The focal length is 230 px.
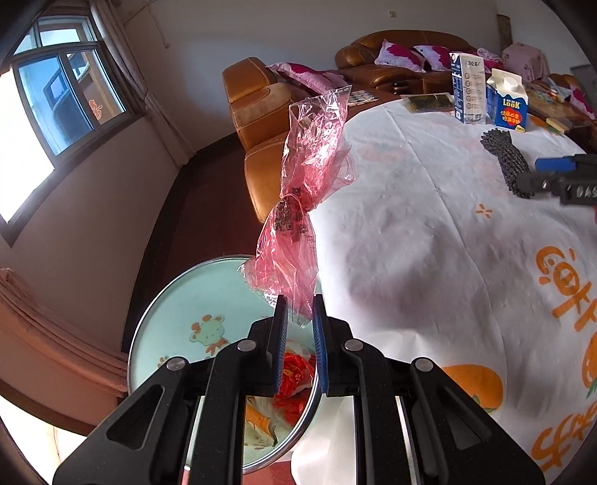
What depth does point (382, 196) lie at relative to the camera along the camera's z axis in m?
0.209

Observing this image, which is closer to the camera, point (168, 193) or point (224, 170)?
point (168, 193)

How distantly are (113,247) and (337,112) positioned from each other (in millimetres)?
1432

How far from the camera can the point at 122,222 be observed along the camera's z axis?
45.41 inches

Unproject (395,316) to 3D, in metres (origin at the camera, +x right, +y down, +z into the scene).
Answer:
(0.057, 0.042, 0.122)

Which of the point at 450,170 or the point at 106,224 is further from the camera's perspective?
the point at 106,224

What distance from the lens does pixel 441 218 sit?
17.6cm

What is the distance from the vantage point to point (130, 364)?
7.09 inches

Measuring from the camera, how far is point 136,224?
129.4cm

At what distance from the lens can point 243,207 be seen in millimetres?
1493

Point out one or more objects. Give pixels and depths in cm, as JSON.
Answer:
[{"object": "cartoon animal", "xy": [208, 331], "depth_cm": 29.3}, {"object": "crinkled red plastic bag", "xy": [302, 194], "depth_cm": 12.7}]

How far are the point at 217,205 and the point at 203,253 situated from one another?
46.5cm

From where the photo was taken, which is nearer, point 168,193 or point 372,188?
point 372,188

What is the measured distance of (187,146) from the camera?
212.7cm

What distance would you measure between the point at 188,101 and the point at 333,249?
2.620 meters

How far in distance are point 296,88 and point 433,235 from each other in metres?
1.254

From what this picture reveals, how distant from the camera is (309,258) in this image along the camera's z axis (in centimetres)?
12.3

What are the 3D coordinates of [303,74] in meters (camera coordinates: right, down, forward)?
(0.028, -1.033, 1.117)
